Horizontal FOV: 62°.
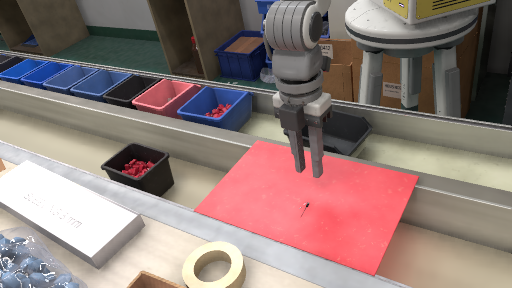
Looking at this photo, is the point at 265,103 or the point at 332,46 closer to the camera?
the point at 265,103

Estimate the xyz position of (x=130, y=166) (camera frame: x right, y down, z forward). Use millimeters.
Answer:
(-293, 52, 996)

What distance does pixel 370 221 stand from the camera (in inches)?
26.25

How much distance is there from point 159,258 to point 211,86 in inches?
24.33

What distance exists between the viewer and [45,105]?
4.238 ft

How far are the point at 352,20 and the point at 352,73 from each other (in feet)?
3.058

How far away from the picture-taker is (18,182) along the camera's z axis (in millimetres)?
831

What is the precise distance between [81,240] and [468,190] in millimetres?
621

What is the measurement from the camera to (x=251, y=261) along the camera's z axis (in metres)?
0.615

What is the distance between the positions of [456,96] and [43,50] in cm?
370.5

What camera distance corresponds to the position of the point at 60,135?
1265 millimetres

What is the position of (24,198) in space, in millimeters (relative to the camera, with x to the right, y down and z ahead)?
(-426, 100, 785)

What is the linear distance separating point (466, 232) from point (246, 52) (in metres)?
2.230

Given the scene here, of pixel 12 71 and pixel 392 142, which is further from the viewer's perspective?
pixel 12 71

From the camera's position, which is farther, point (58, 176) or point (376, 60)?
point (376, 60)

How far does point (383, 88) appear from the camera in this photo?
187.9cm

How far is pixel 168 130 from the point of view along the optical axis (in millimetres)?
1012

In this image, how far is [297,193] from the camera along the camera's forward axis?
746mm

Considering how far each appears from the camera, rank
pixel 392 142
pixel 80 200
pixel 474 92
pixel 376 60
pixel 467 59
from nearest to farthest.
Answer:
1. pixel 80 200
2. pixel 392 142
3. pixel 376 60
4. pixel 467 59
5. pixel 474 92

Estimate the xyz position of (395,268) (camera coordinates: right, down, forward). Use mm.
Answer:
(229, 205, 702)

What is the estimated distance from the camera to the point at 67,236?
0.682 m

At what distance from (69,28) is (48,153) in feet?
10.671

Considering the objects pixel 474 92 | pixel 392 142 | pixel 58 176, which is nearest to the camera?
pixel 58 176
